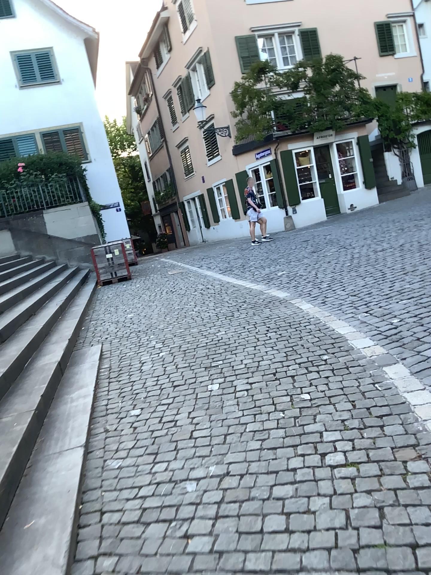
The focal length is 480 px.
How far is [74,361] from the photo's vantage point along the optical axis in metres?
4.69

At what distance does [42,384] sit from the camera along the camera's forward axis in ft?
12.7

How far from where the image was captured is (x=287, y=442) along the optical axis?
2498mm

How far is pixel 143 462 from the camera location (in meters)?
2.58

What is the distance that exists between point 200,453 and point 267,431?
398 millimetres

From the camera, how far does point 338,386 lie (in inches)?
121

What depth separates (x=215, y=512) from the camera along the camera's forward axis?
204 cm

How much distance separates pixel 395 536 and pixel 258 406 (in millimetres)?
1363

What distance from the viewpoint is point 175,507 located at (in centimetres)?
214

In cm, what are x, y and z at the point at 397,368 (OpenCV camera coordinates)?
(122, 58, 317)

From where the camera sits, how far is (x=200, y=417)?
301cm

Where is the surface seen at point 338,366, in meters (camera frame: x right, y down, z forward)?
(0.89, 0.61, 3.42)

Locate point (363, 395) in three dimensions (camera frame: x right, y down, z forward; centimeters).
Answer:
(90, 69, 288)

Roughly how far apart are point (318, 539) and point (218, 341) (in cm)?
290

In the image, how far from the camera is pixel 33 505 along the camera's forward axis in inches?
89.7

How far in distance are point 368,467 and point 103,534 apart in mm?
1203

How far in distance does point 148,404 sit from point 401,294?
2.86 m
